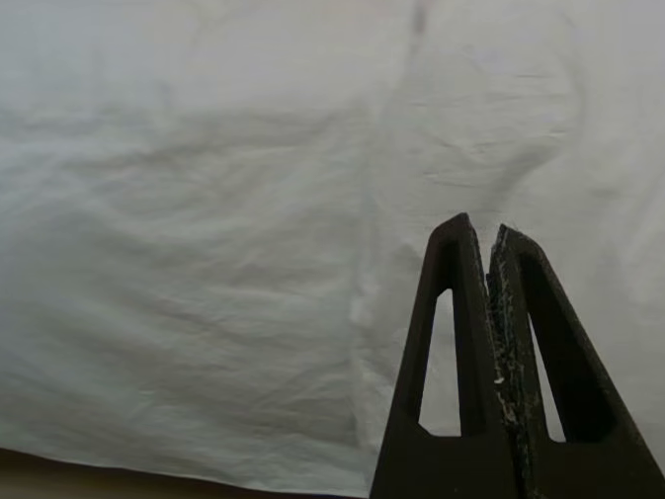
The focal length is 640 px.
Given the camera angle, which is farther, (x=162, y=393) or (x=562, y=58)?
(x=162, y=393)

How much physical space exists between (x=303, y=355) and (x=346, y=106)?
218 millimetres

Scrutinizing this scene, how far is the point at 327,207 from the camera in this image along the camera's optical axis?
533mm

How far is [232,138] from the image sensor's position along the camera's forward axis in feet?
1.786

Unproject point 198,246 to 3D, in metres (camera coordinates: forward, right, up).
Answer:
(0.569, -0.111, 0.002)

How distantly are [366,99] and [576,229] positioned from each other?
0.203 m

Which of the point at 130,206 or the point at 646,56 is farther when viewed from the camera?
the point at 130,206

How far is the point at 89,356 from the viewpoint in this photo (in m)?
0.628

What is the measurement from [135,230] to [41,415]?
0.237 m

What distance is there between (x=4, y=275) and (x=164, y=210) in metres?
0.163

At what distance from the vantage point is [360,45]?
0.536m

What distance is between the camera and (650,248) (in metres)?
0.376

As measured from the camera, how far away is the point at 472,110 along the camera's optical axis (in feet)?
1.433

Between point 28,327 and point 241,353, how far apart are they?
7.82 inches

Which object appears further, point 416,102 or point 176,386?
point 176,386

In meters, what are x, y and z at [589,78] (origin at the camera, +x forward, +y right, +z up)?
(0.411, 0.174, 0.117)

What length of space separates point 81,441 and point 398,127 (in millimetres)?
468

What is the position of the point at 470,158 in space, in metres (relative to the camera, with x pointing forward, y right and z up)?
(0.437, 0.097, 0.064)

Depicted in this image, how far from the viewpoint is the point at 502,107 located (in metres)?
0.430

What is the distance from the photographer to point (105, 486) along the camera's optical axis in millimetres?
903

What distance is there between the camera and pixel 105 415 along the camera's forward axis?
0.655 m
